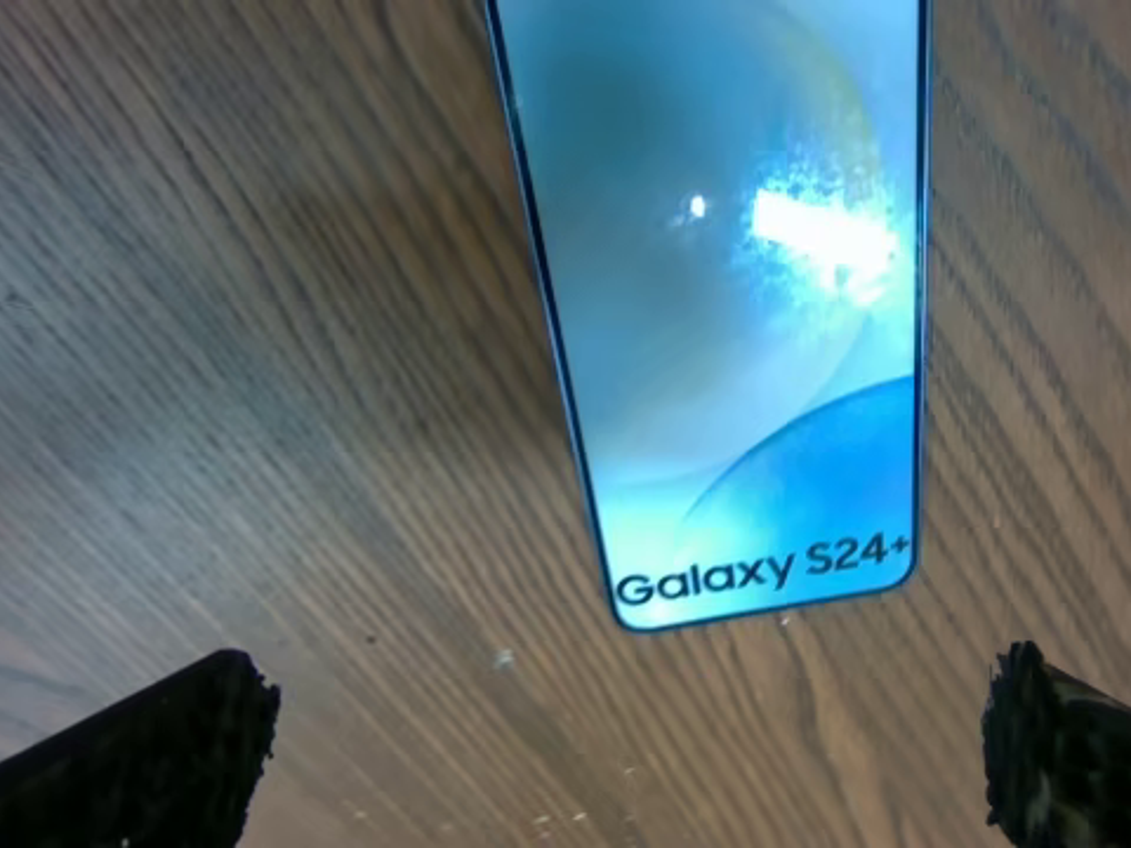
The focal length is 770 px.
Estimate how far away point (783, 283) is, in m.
0.150
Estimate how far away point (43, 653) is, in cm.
18.1
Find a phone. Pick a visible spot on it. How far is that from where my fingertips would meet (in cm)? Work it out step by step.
Where the fingertips would meet: pixel (630, 695), depth ≈ 9.5 cm
Phone: pixel (719, 307), depth ≈ 15.1 cm
Ahead = object depth - fingertip depth = 15.1 - 9.5 = 5.6 cm
Right of the fingertips ≈ 1.7 cm
Down from the fingertips ≈ -5.7 cm
Straight-line distance = √(ahead² + right² + down²) = √(5.6² + 1.7² + (-5.7)²) = 8.2 cm
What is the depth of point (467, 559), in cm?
18.1
